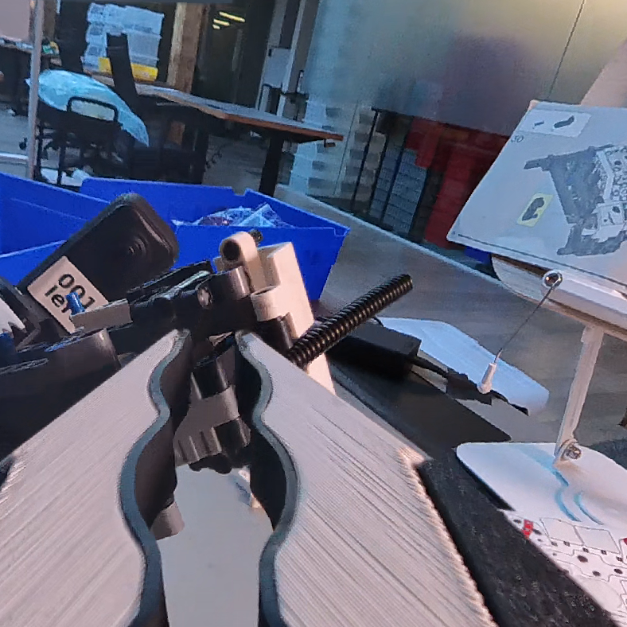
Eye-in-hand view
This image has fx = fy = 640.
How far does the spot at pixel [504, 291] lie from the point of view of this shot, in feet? Approx. 15.2 ft.
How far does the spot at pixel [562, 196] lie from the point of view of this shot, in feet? Approx. 1.7 ft.
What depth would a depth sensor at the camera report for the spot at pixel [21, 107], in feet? Approx. 15.9 ft.
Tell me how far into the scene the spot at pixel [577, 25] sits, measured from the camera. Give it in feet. Approx. 14.7 ft.
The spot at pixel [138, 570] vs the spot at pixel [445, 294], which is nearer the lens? The spot at pixel [138, 570].
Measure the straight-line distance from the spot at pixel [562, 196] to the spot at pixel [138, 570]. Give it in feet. Approx. 1.7 ft.
